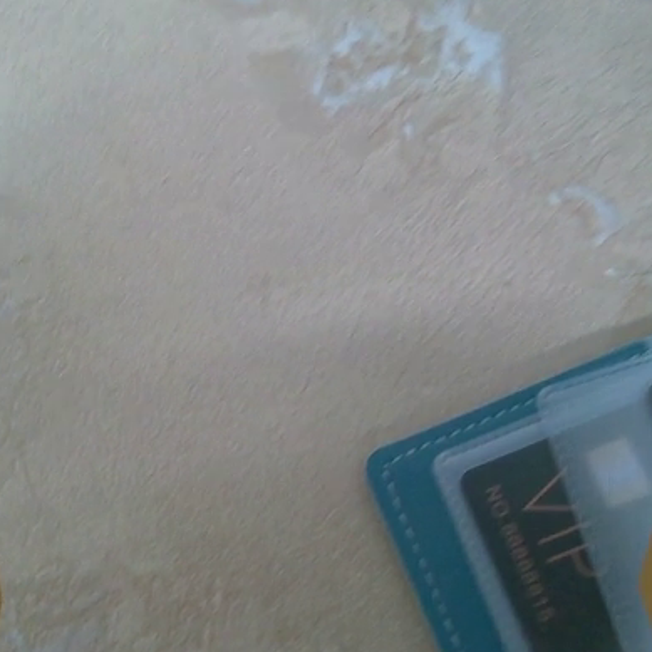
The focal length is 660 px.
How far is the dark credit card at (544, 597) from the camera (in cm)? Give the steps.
Actual size ≈ 1.5 cm
Endpoints: (515, 608), (594, 579)
Size in pixels = √((594 − 515)² + (608 − 579)²) = 84 px
Distance = focal length × actual size ÷ size in pixels = 660 × 1.5 ÷ 84 = 11.8 cm
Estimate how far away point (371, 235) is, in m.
0.137
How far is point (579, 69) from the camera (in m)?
0.137
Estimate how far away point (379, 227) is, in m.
0.137
